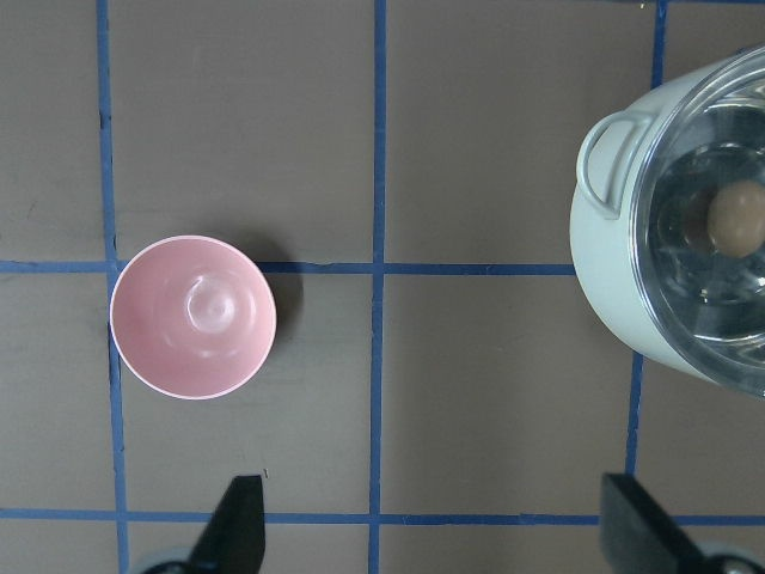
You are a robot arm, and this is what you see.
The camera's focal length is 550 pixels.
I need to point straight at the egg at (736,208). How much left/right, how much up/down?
right by 26.1 centimetres, up by 9.1 centimetres
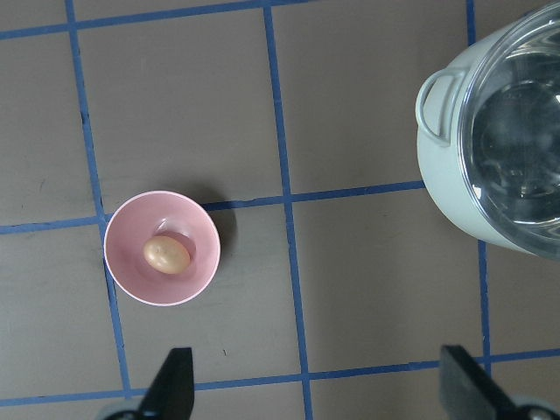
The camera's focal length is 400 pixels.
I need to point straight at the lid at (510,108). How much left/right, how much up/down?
right by 24.5 centimetres, up by 14.1 centimetres
